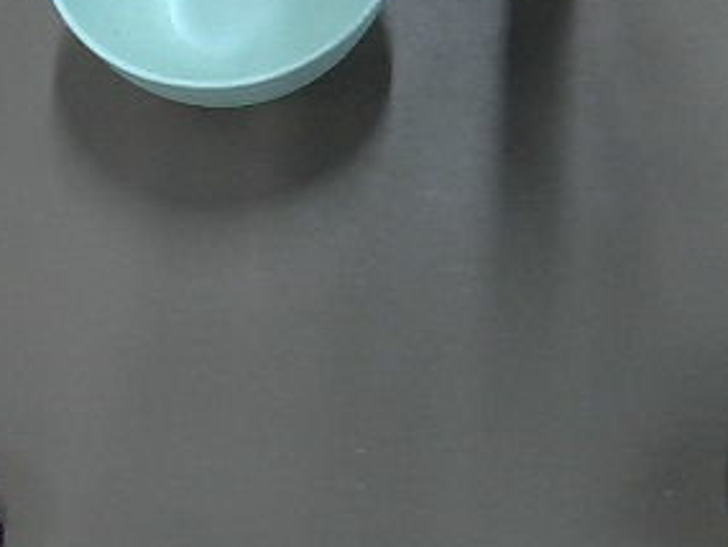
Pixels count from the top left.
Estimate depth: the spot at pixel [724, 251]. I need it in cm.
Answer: 44.1 centimeters or so.
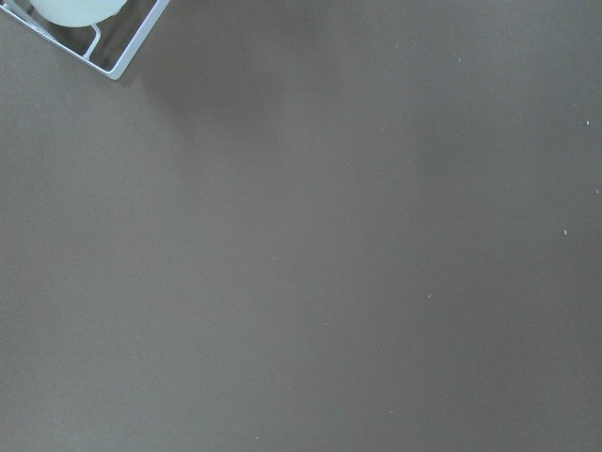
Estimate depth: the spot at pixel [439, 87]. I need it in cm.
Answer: 37.5 centimeters or so.
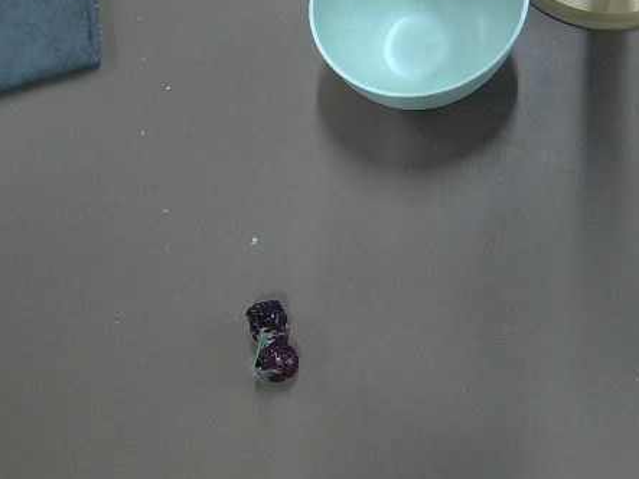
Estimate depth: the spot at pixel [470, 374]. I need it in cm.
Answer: 39.1 centimeters or so.
